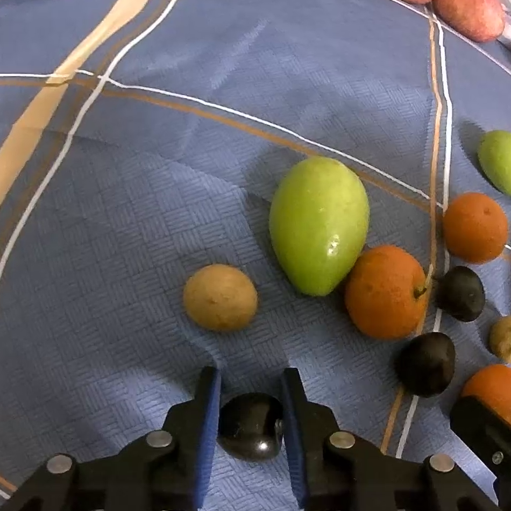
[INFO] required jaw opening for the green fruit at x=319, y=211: 36 mm
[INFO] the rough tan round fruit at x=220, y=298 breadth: 26 mm
